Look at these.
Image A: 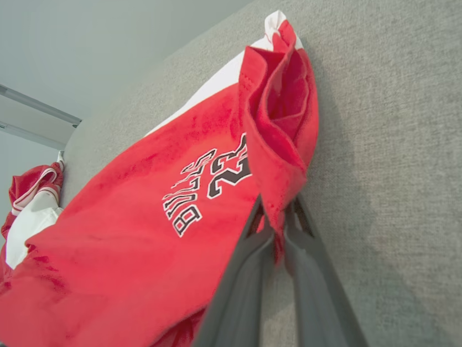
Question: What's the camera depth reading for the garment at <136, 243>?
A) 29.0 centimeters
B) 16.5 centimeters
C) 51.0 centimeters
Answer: B

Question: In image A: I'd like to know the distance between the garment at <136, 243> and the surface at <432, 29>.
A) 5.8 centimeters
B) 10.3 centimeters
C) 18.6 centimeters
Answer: C

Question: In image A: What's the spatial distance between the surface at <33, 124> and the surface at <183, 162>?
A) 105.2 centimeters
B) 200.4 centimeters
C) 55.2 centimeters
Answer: A

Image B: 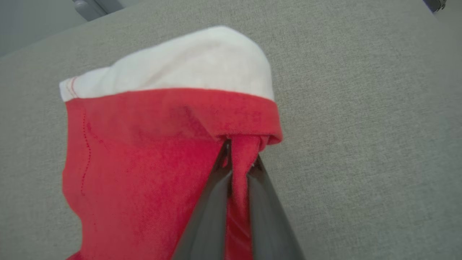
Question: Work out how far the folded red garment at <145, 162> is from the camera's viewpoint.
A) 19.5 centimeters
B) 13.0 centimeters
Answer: B

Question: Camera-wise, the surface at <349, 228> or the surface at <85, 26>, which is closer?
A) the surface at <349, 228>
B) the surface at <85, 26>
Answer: A

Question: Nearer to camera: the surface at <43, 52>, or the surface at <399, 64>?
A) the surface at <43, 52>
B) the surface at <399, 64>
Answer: B

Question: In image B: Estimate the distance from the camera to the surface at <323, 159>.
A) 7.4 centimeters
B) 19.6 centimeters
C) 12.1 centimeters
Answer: C

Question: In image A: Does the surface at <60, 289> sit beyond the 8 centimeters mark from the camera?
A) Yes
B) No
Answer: A

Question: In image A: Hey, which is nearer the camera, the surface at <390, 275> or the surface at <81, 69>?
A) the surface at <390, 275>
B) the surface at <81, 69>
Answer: A

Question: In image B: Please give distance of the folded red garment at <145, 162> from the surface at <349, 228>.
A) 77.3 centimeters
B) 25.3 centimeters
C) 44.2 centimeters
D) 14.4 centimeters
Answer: D

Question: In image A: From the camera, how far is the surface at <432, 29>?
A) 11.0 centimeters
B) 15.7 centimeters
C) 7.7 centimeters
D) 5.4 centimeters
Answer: A

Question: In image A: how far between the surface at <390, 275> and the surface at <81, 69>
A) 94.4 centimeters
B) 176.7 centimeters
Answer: A

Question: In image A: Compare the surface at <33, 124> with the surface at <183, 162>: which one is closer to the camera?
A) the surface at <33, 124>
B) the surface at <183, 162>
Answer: B

